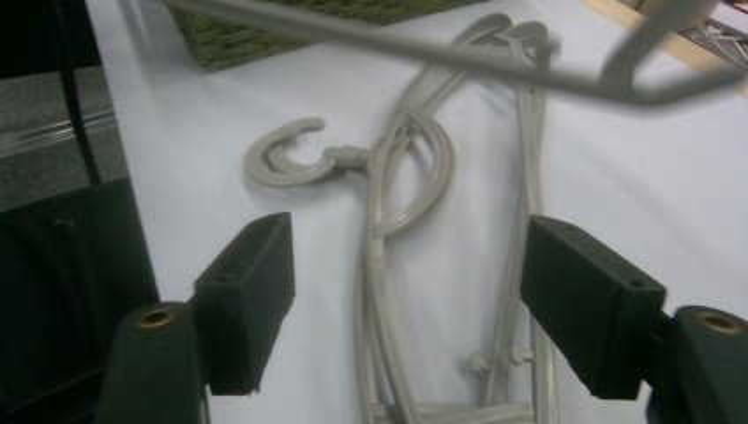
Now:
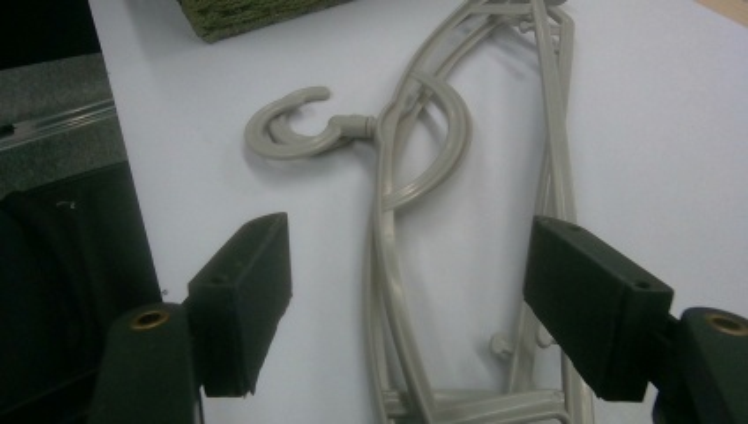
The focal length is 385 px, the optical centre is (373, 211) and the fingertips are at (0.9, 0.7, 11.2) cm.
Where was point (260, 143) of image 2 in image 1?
[258, 171]
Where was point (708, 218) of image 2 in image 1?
[665, 247]
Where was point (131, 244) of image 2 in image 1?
[129, 261]
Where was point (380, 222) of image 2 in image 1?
[371, 248]
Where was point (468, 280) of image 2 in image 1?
[450, 302]
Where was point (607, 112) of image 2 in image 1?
[577, 147]
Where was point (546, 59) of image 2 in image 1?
[522, 95]
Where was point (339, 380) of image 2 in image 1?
[331, 395]
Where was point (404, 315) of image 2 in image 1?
[391, 330]
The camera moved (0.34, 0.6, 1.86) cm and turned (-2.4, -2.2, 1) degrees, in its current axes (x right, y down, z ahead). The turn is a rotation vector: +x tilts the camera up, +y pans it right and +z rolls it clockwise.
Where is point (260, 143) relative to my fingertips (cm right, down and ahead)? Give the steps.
In image 1: (258, 171)
Lens distortion: small
Corrected for the turn = (258, 171) rotated by (2.4, 2.2, -1) degrees = (273, 157)
Shift in y = 157 - 143 = 14 px
Pixels from centre = 157 - 211 = -54 px
Depth = (focal length × move down - pixels from centre × move ahead) / shift = (385 × 0.6 - (-54) × 1.86) / 14 = (231 - (-100.44)) / 14 = 331.44 / 14 = 23.7 cm
Right of the camera = (x - centre x) × depth / focal length = (260 - 373) × 23.7 / 385 = -7.0 cm
Down from the camera = (y - centre y) × depth / focal length = (143 - 211) × 23.7 / 385 = -4.2 cm
From the fingertips = (right, down, depth) - fingertips = (-7.0, -4.2, 23.7) - (0.9, 0.7, 11.2) = (-7.9, -4.9, 12.5) cm
Between the fingers? no
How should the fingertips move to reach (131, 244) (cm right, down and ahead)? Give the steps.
In image 1: (129, 261)
Lens distortion: small
Corrected for the turn = (129, 261) rotated by (2.4, 2.2, -1) degrees = (151, 248)
Shift in x = 151 - 131 = 20 px
Pixels from centre = 151 - 373 = -222 px
Depth = (focal length × move right - pixels from centre × move ahead) / shift = (385 × 0.34 - (-222) × 1.86) / 20 = (130.9 - (-412.92)) / 20 = 543.82 / 20 = 27.2 cm
Right of the camera ≈ -17.3 cm
Down from the camera ≈ 2.3 cm
From the fingertips = (right, down, depth) - fingertips = (-17.3, 2.3, 27.2) - (0.9, 0.7, 11.2) = (-18.2, 1.6, 16.0) cm
Between the fingers? no
